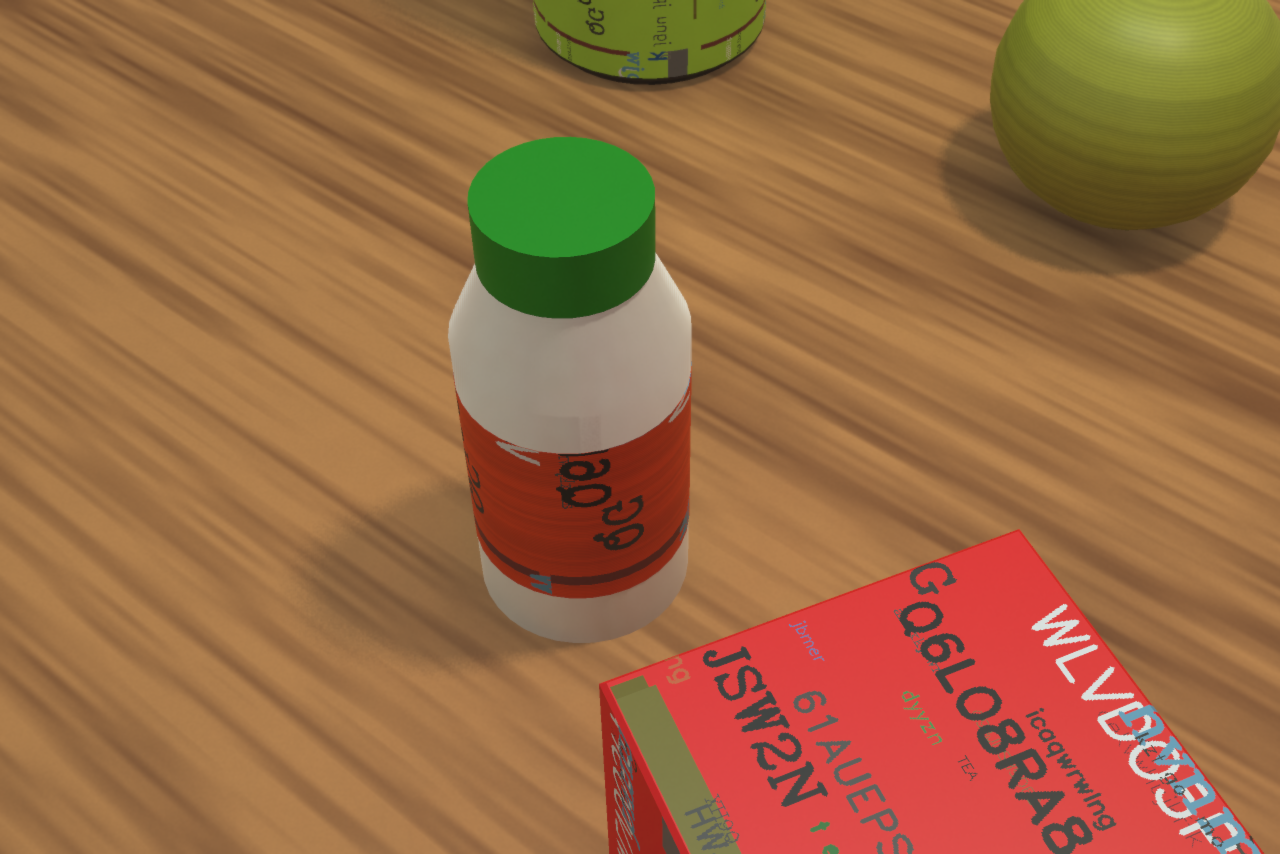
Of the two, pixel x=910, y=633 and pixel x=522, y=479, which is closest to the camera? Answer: pixel x=910, y=633
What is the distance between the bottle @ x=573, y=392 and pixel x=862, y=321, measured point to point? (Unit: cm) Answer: around 12.8 centimeters
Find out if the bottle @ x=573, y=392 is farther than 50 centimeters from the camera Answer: no
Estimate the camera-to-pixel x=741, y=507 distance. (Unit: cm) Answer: around 32.6 centimeters
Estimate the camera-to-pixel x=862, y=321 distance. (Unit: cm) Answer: around 36.3 centimeters
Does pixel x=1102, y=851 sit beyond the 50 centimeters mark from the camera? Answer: no
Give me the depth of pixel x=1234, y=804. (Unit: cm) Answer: around 27.8 centimeters
